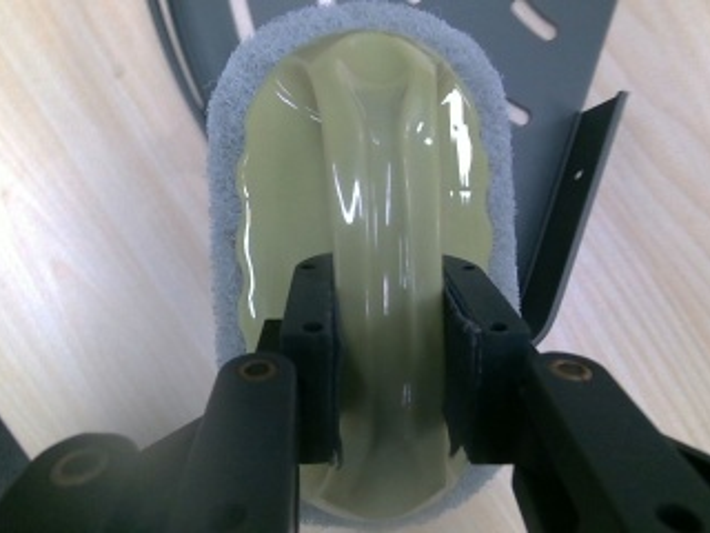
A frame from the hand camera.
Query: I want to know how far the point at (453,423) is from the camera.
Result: about 3.4 inches
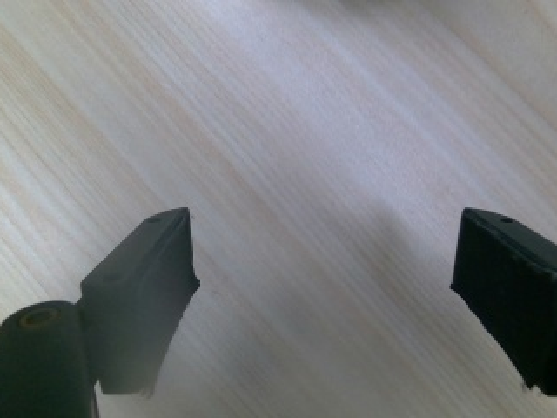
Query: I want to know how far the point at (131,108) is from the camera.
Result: about 5.4 inches
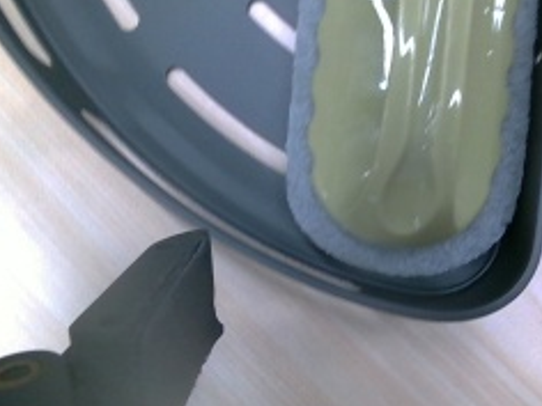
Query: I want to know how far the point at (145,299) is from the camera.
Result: about 3.0 inches
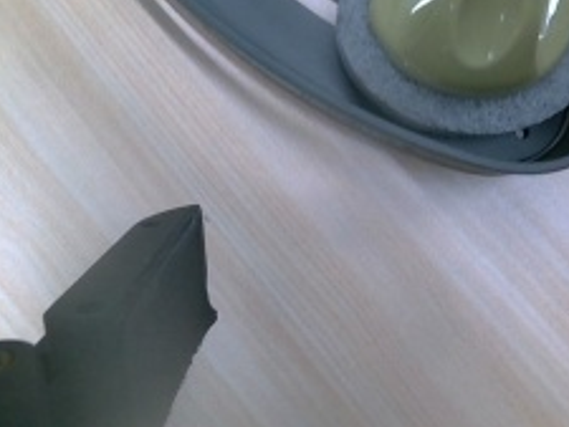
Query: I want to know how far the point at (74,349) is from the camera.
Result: about 2.7 inches
